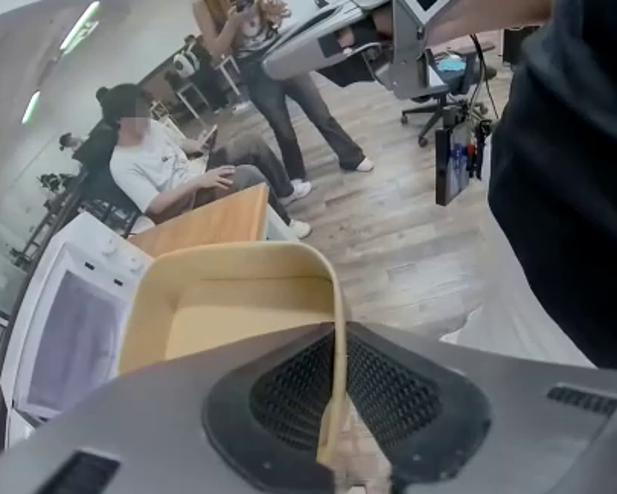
Input: Point to the tub. (Use "missing" if it's out of view.)
Output: x=226, y=307
Input: What's the range from the camera to point x=294, y=119 (feet)? A rough figure will do.
Output: Depth: 7ft.
Input: I'd like the distance from the camera to point x=197, y=168. [feet] A rough figure will do.
Output: Estimated at 4ft.
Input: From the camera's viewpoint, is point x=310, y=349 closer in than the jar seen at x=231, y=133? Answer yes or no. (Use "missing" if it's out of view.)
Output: missing
